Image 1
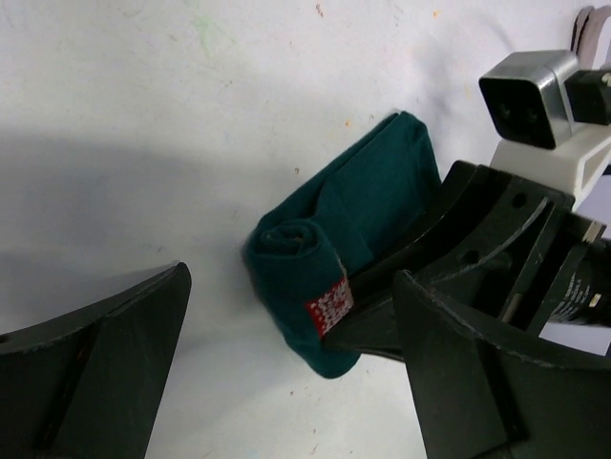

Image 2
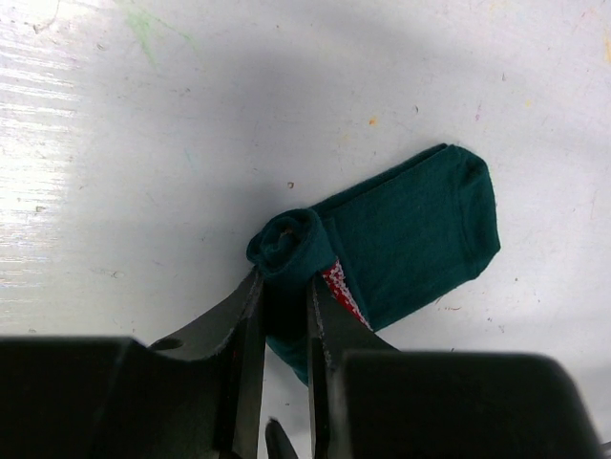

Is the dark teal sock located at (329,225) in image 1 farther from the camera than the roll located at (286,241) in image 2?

yep

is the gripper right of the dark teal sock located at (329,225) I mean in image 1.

nope

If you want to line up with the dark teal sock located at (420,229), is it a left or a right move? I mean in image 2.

right

